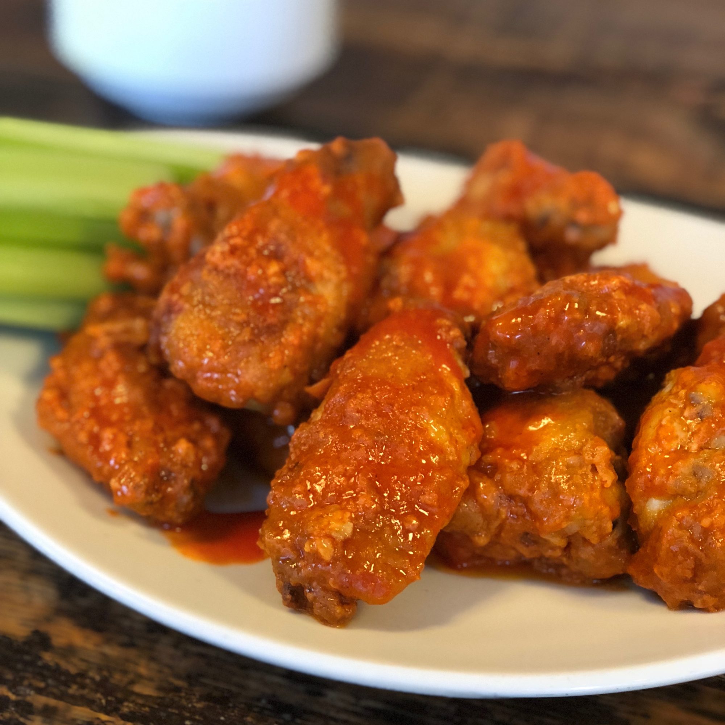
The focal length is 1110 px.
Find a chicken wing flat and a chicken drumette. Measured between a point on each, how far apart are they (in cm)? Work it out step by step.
Chicken wing flat: pixel (373, 469), depth ≈ 26.0 cm
Chicken drumette: pixel (280, 282), depth ≈ 29.8 cm
Difference across the image ≈ 5.3 cm
Depth difference = 29.8 - 26.0 = 3.8 cm
Straight-line distance = √(difference across the image² + depth difference²) = √(5.3² + 3.8²) = 6.5 cm
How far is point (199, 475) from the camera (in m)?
0.30
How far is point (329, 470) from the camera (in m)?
0.26
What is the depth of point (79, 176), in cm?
36.8
